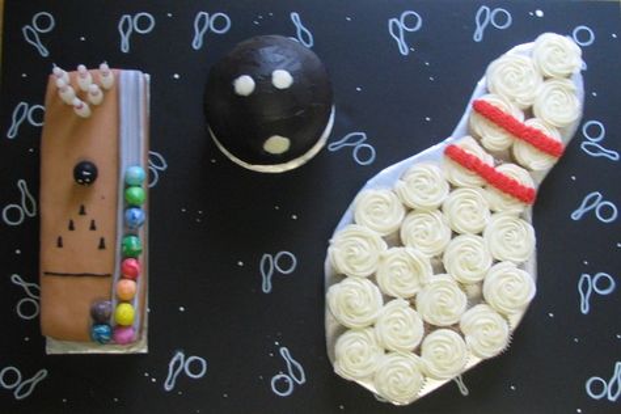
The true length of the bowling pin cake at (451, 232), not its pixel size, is 48 centimetres.
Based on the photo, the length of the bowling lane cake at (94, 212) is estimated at 33 centimetres.
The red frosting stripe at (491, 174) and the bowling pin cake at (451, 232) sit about 8 centimetres from each other.
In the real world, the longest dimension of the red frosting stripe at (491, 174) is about 12 centimetres.
